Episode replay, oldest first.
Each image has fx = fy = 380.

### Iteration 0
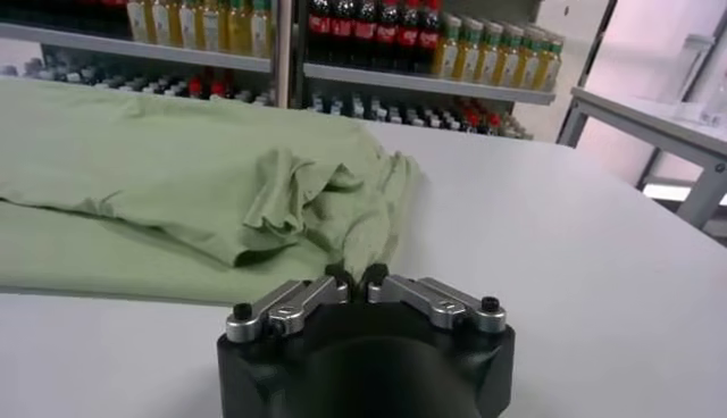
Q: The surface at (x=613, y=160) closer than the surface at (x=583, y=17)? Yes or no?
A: No
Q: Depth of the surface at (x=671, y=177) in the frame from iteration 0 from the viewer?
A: Close to 2.31 m.

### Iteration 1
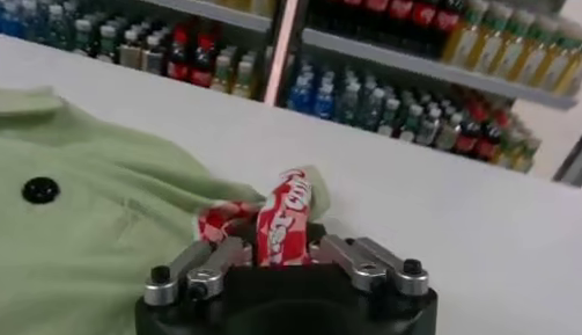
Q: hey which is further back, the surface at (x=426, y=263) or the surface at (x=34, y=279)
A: The surface at (x=426, y=263) is further away.
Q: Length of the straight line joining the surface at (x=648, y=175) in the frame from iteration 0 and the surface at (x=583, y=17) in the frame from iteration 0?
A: Roughly 1.52 m.
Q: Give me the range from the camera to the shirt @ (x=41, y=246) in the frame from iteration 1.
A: 0.18 m or so.
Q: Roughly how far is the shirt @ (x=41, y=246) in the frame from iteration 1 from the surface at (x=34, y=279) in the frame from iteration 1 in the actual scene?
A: About 0.02 m.
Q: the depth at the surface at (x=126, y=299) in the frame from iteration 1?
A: That's 0.20 m.
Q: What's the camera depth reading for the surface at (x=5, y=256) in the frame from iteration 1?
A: Its depth is about 0.17 m.
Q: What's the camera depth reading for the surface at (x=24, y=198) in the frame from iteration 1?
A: Estimated at 0.21 m.
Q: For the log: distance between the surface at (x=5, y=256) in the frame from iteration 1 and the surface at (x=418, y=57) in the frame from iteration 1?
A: The distance is about 1.15 m.
